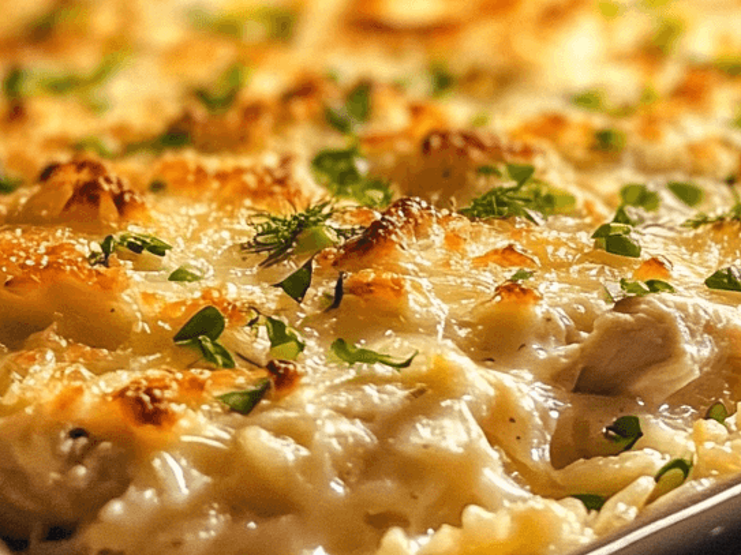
Whats the length of the chopped parsley garnish seen at column 59, row 79
Give it in centimeters. Just the number. -> 2.3
I want to know how far the chopped parsley garnish seen at column 59, row 79 is from the camera. Give it in centimeters. Just the number. -> 49.1
